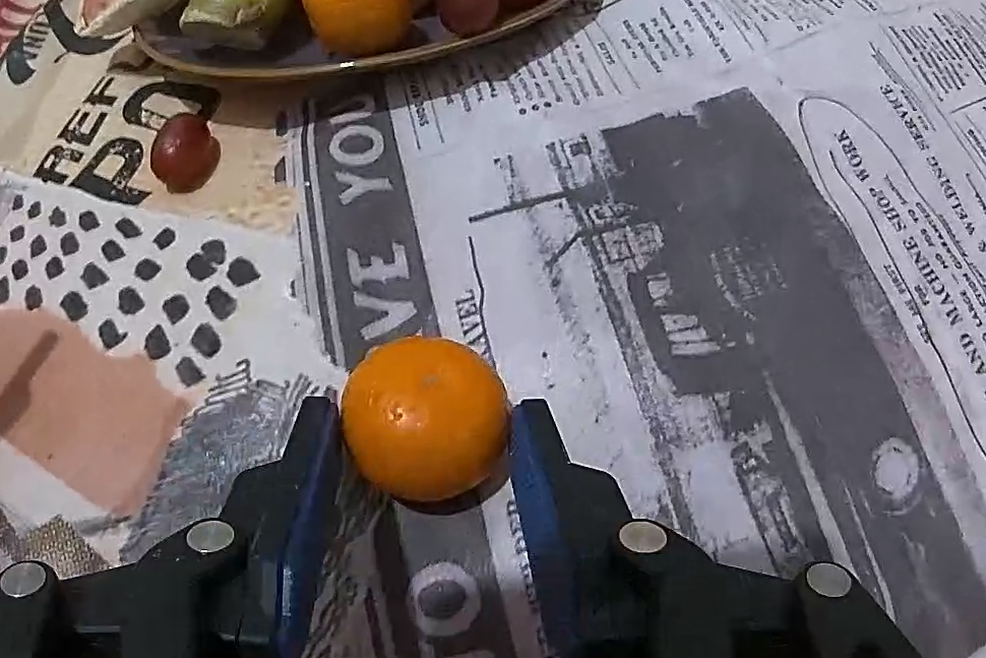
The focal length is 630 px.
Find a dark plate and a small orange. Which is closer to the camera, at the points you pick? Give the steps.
Dark plate: at (518, 6), depth ≈ 19.2 cm
Small orange: at (424, 429), depth ≈ 11.2 cm
Compare the depths: 11.2 < 19.2
Closer to the camera: small orange
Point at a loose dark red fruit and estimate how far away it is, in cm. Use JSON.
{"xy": [184, 153], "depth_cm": 18.8}
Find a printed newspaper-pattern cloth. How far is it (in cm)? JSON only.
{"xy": [792, 164], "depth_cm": 15.4}
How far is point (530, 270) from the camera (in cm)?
15.4
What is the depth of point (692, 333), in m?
0.14
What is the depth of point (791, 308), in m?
0.13
